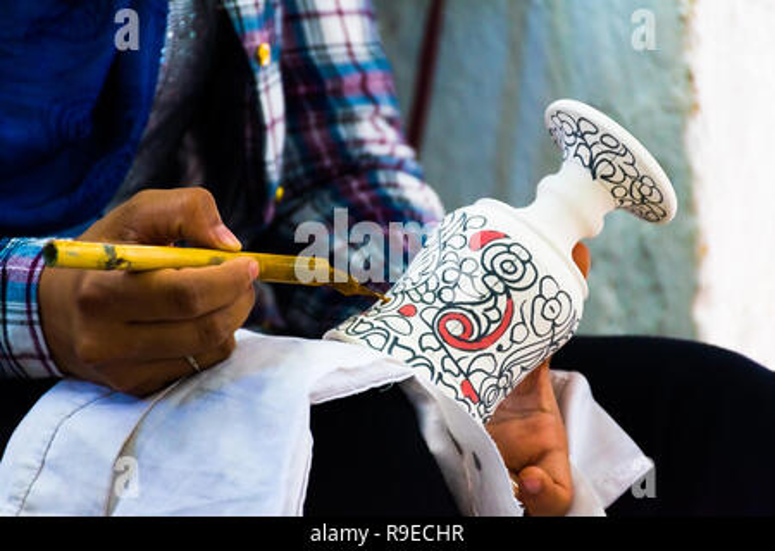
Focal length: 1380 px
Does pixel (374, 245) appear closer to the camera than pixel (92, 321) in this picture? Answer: no
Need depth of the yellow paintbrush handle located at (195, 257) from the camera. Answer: 63.8 cm
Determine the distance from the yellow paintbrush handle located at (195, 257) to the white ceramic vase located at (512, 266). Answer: 17.0 cm
